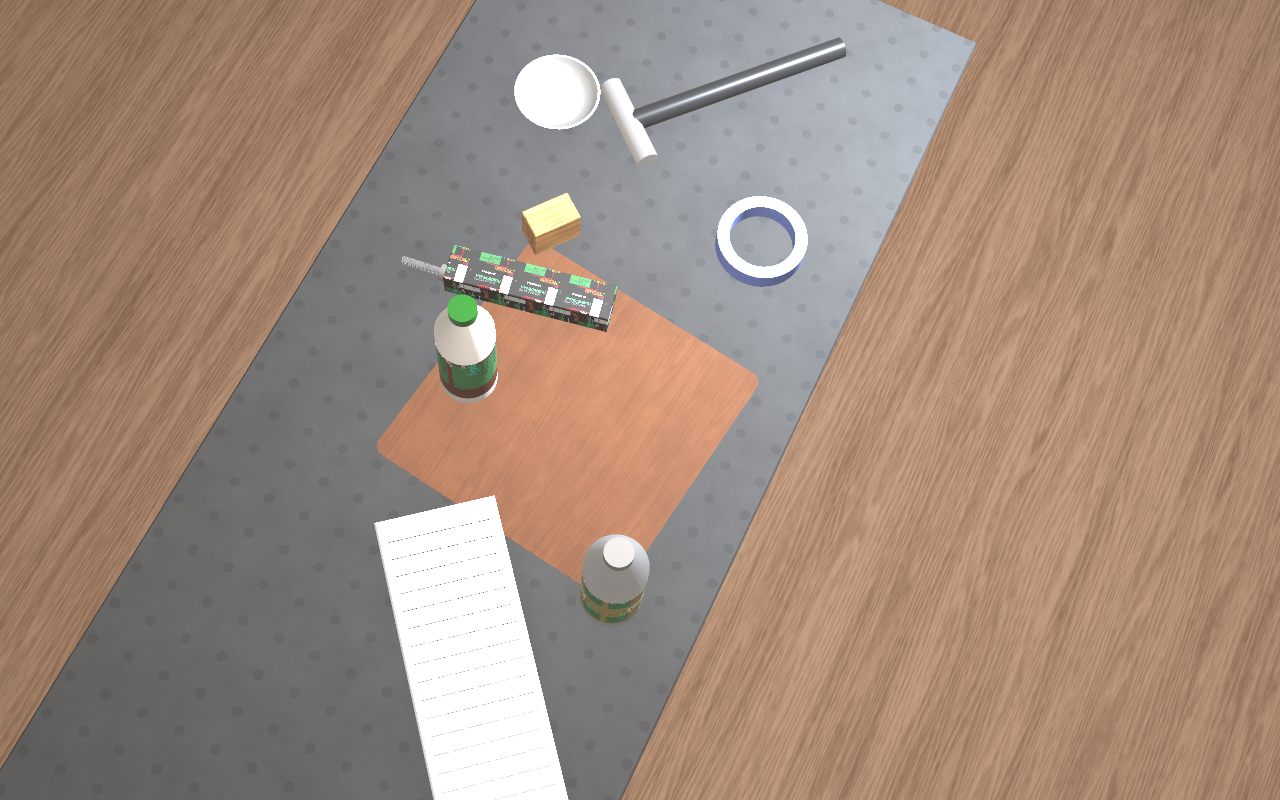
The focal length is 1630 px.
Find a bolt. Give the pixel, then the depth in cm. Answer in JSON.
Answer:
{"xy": [425, 267], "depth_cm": 182.9}

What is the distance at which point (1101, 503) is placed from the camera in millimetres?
2661

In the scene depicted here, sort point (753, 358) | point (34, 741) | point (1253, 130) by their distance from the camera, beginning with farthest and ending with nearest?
point (1253, 130) → point (753, 358) → point (34, 741)

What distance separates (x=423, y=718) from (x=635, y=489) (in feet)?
1.089

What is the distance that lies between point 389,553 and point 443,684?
151 mm

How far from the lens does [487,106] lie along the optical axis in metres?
1.922

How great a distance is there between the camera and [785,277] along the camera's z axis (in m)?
1.856

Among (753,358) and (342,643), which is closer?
(342,643)

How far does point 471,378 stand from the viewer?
1.721 metres

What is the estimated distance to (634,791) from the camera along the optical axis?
2.451 meters

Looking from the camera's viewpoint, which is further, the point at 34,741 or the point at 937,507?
the point at 937,507

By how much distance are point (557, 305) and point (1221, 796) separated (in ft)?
4.612

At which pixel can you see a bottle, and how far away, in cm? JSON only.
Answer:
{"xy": [466, 350], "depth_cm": 166.1}

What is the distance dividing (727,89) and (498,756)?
817 mm

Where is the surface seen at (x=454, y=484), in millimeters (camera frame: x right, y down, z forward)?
(-200, 91, 1755)

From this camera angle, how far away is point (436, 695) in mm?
1657

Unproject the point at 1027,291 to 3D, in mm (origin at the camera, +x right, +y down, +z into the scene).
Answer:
(663, -186, 2790)

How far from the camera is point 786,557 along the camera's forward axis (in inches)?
102.16

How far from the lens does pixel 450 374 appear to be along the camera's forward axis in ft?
5.644
